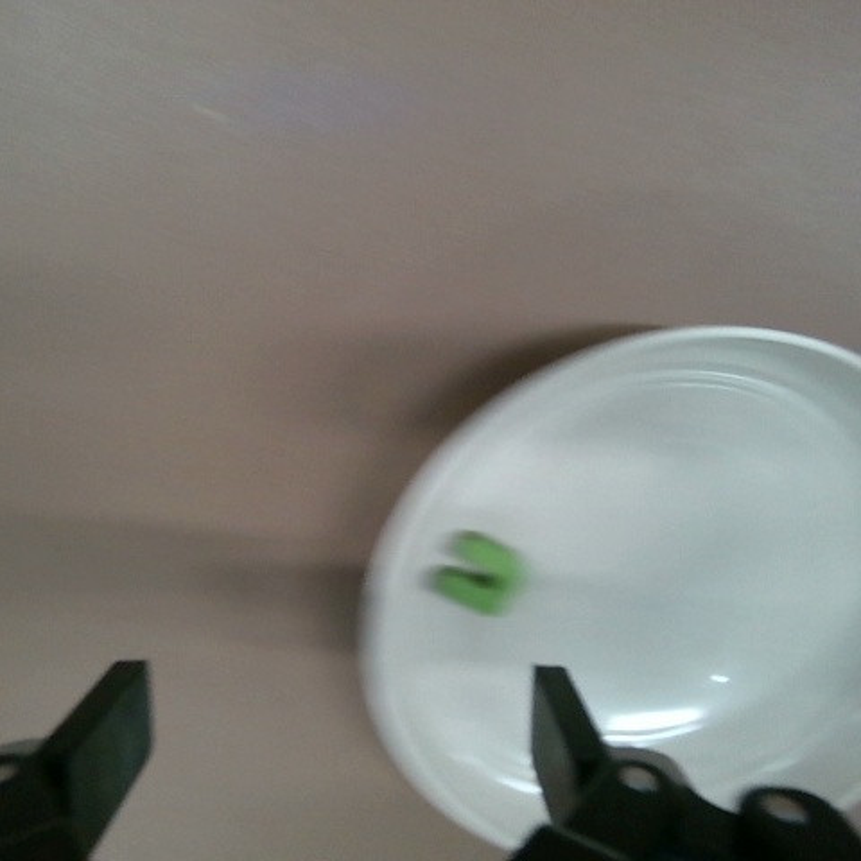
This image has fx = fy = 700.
1. The plate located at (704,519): nearer than 10cm to the end effector's fingertips? Reply YES or NO.
NO
